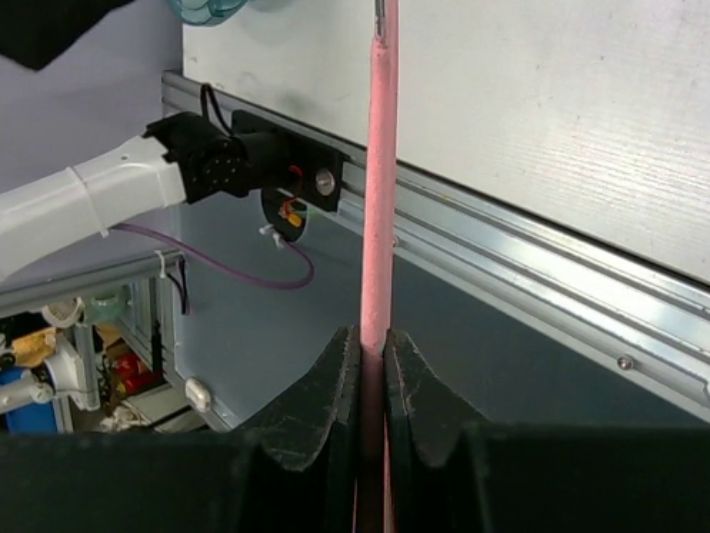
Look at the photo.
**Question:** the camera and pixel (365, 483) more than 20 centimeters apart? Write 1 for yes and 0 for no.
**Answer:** 0

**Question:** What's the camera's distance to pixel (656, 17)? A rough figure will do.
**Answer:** 34 centimeters

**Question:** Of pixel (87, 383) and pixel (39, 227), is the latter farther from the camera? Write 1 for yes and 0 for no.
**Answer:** 0

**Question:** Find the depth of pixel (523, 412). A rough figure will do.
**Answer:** 50 centimeters

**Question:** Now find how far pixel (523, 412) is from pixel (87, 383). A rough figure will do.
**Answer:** 130 centimeters

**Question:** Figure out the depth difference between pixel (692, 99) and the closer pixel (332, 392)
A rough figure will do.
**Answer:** 24 centimeters

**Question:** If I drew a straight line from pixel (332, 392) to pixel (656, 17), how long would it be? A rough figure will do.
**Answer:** 36 centimeters

